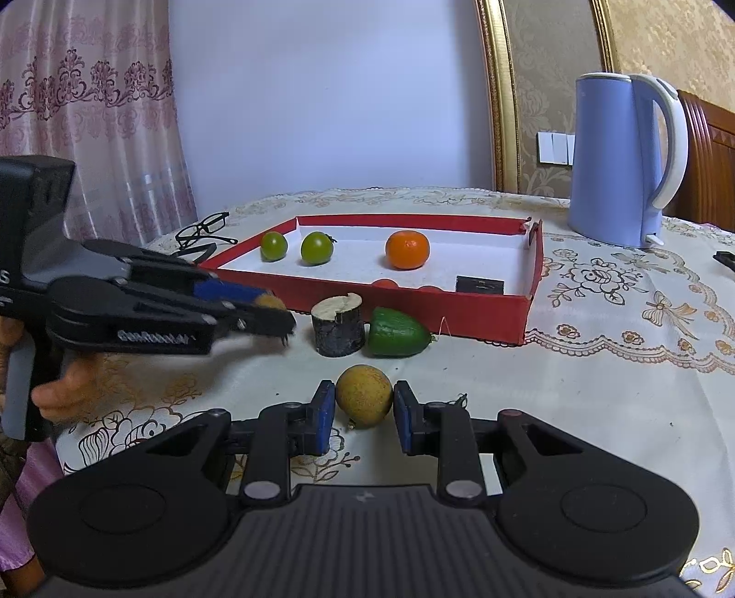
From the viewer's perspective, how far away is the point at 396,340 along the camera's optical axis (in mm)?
207

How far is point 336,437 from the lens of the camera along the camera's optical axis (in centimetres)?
16.0

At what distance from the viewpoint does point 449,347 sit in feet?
0.72

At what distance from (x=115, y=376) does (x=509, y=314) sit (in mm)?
300

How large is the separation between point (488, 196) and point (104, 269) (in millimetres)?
660

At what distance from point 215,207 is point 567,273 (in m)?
1.37

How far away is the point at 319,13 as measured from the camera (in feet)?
2.74

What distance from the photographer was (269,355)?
23.5cm

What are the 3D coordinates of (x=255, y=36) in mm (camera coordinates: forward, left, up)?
(923, 396, 990)

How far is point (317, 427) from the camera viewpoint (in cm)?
9.6

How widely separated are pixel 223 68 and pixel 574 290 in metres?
1.39

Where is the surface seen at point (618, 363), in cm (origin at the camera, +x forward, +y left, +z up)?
(17.2, -16.1, -3.6)

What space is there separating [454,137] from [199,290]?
3.180 ft

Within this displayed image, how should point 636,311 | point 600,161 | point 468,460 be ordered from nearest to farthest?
point 468,460 < point 636,311 < point 600,161

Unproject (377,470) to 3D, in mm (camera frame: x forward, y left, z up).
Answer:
(142, -6, -73)

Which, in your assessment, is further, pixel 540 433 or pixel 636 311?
pixel 636 311

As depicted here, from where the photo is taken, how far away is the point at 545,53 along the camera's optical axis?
653mm

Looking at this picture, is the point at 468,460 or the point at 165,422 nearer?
the point at 468,460

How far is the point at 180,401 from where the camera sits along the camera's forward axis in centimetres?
19.7

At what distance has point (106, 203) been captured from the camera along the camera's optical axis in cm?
94.8

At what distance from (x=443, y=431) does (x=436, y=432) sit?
0.042 ft

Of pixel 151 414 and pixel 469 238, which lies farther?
pixel 469 238

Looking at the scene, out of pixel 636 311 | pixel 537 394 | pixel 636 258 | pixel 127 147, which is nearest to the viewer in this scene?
pixel 537 394
